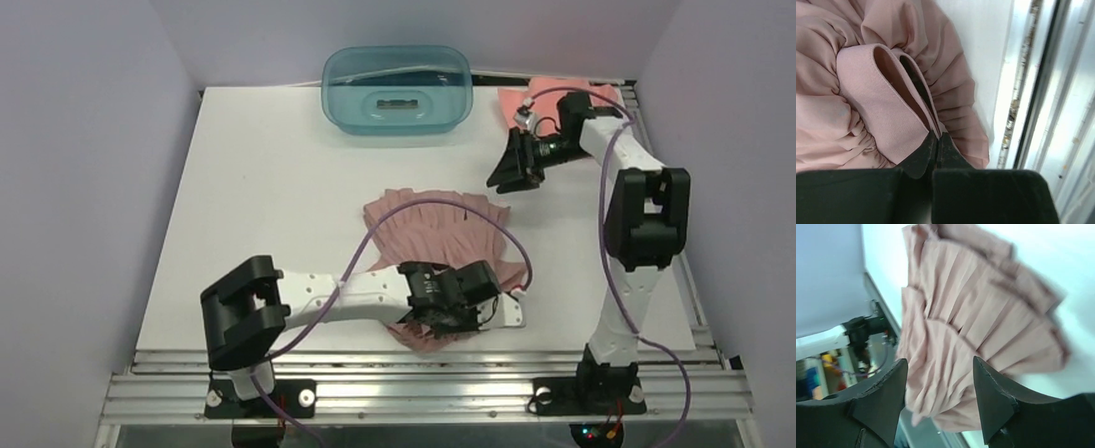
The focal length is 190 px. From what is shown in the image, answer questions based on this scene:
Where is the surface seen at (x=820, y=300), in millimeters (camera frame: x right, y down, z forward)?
(-557, -162, 808)

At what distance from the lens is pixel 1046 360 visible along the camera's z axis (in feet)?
0.632

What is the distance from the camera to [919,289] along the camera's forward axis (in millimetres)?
385

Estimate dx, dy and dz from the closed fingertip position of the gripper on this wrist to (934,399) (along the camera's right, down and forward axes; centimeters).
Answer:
(-1.6, 9.7, 19.6)

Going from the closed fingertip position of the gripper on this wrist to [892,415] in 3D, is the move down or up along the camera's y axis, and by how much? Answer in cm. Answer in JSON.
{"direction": "down", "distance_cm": 2.6}

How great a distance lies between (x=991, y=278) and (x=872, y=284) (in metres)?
0.640

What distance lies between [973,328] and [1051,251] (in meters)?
0.141

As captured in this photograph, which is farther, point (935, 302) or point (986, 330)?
point (935, 302)

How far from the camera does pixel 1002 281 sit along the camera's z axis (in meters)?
0.215

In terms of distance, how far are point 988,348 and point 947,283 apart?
0.127 meters

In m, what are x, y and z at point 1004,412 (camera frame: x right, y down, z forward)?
(0.021, 0.028, 0.068)

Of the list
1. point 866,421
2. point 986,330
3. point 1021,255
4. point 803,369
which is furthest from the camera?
point 803,369

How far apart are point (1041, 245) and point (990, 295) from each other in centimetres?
8.1

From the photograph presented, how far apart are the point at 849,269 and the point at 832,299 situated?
0.167m

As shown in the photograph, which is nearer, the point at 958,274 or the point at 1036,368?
the point at 1036,368

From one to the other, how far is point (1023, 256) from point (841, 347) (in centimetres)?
59.6

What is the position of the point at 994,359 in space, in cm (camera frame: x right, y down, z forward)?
(6.7, 3.0, 25.8)

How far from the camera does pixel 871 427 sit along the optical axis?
0.077 m

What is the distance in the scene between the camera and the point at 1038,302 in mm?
185

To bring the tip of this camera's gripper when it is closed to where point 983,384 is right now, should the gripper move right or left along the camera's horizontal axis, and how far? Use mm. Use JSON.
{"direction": "right", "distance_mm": 26}

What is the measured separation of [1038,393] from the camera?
0.252 feet

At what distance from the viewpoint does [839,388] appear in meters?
2.296

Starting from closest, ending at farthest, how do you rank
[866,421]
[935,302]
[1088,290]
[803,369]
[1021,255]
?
[866,421]
[1088,290]
[1021,255]
[935,302]
[803,369]

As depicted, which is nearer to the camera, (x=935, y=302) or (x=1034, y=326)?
(x=1034, y=326)

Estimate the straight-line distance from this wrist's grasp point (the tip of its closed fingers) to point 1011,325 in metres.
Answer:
0.114

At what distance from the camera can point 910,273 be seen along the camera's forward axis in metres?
0.399

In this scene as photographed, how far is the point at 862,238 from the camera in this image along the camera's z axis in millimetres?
692
